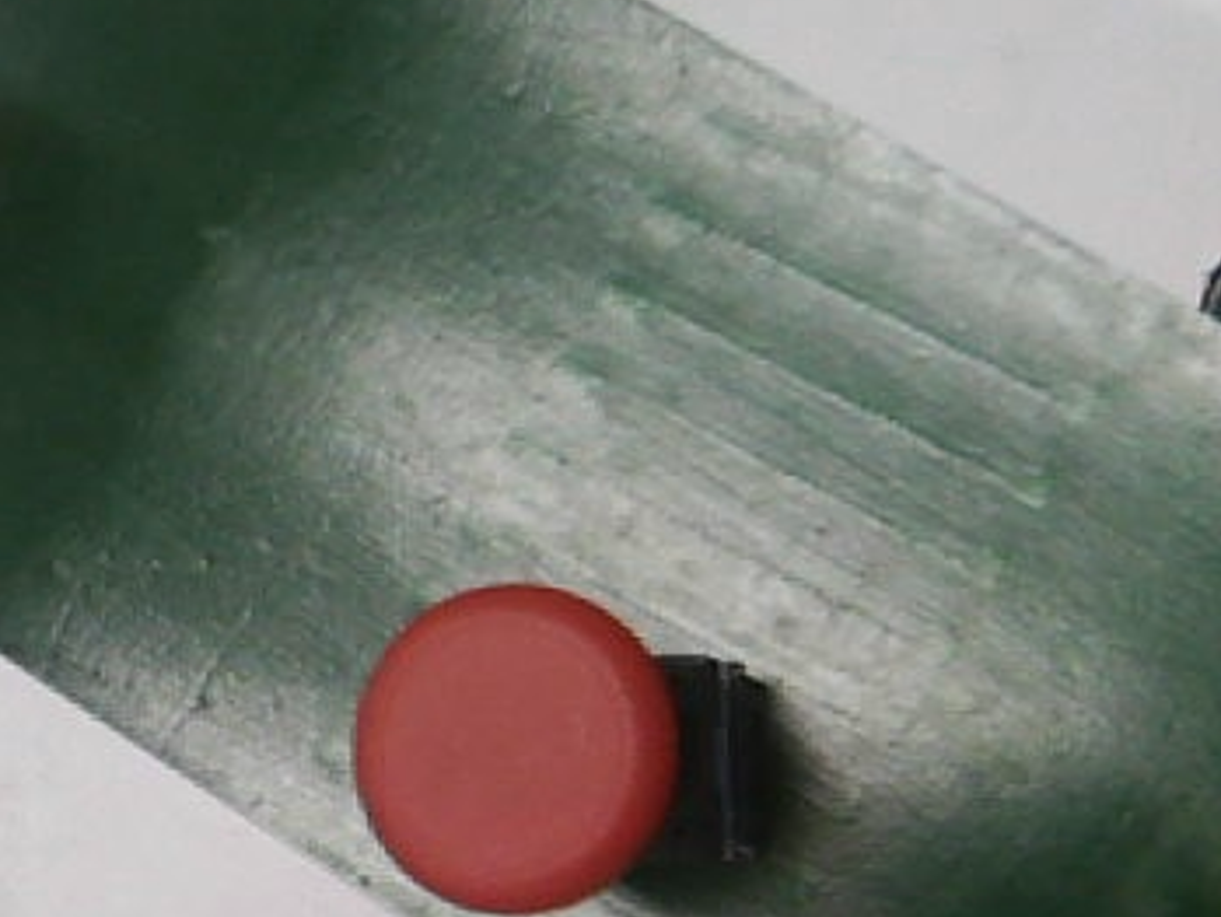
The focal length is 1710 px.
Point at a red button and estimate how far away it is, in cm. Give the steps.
Pixel: (519, 712)
Edges: (516, 586), (516, 911)
Size in pixels = 911 − 586 = 325 px
Physical size ≈ 3.4 cm
Depth = focal length × physical size ÷ size in pixels = 1710 × 3.4 ÷ 325 = 17.9 cm
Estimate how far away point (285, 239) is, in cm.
25.6
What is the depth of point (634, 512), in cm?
25.3
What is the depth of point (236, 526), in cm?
25.5
